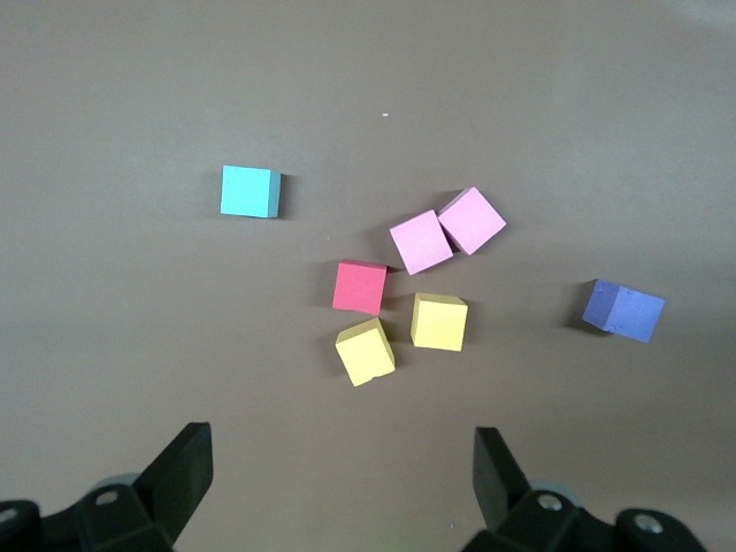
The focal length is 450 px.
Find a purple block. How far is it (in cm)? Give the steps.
Position in the image: (420, 240)
Edge pixels: (411, 218), (431, 266)
Apparent span = sqrt((431 - 411)^2 + (266 - 218)^2) = 52 px
Real span: about 6.5 cm
Distance = focal length * real span / apparent span = 450 * 6.5 / 52 = 56.2 cm
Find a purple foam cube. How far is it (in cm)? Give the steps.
Position in the image: (622, 311)
Edge pixels: (616, 333), (630, 289)
Apparent span = sqrt((630 - 616)^2 + (333 - 289)^2) = 46 px
Real span: about 5.8 cm
Distance = focal length * real span / apparent span = 450 * 5.8 / 46 = 56.7 cm
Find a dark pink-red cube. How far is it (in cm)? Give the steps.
Position in the image: (361, 281)
Edge pixels: (336, 283), (383, 290)
Apparent span = sqrt((383 - 336)^2 + (290 - 283)^2) = 48 px
Real span: about 6.0 cm
Distance = focal length * real span / apparent span = 450 * 6.0 / 48 = 56.2 cm
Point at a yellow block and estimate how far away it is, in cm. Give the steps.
Position in the image: (363, 350)
Edge pixels: (343, 361), (387, 343)
Apparent span = sqrt((387 - 343)^2 + (361 - 343)^2) = 48 px
Real span: about 6.3 cm
Distance = focal length * real span / apparent span = 450 * 6.3 / 48 = 59.1 cm
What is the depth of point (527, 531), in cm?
9.3
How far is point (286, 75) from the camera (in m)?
0.585
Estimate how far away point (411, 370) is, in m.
0.644
